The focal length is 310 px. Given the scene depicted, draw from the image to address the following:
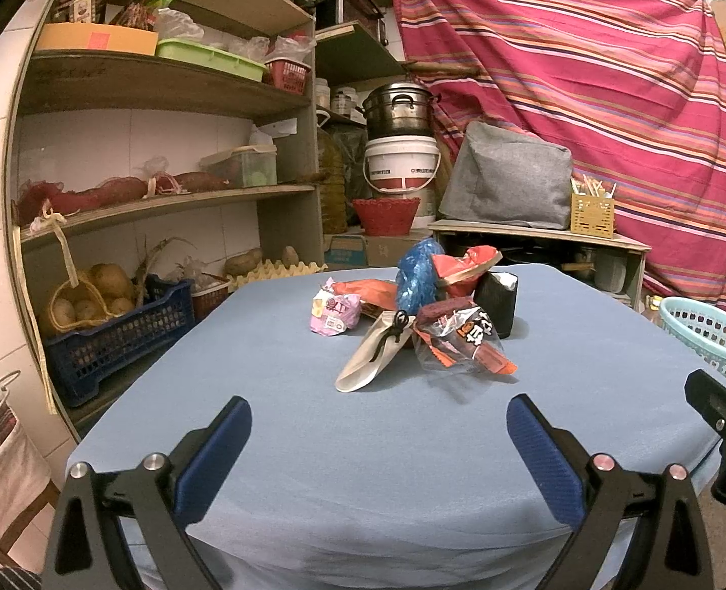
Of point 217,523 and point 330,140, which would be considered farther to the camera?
point 330,140

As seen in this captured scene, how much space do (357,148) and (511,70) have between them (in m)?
0.78

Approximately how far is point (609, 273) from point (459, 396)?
38.32 inches

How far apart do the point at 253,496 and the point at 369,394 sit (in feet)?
0.46

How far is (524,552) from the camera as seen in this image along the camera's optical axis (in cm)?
12.4

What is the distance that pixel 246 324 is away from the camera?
457 mm

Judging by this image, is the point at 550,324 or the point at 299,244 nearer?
the point at 550,324

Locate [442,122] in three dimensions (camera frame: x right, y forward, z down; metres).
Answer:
(0.349, 1.221, -0.785)

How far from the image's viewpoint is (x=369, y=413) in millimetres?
246

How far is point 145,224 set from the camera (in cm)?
65.8

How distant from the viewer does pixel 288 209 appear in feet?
3.34

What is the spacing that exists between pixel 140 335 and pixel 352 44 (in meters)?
1.13

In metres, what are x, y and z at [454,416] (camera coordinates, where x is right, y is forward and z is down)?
(0.074, 0.231, 0.099)

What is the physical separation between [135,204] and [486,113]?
4.156ft

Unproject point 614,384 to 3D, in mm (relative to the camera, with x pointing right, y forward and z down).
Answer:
(251, 225, 87)

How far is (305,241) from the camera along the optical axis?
102.5cm

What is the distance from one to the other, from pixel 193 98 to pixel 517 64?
1221 millimetres

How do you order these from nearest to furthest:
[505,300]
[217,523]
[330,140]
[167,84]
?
[217,523], [505,300], [167,84], [330,140]

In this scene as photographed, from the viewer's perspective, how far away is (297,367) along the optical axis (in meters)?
0.33

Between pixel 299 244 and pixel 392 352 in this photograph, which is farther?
pixel 299 244

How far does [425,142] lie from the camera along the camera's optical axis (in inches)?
42.71

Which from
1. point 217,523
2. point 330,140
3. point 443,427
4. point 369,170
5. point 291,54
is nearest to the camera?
point 217,523

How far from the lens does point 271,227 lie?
1.07 metres
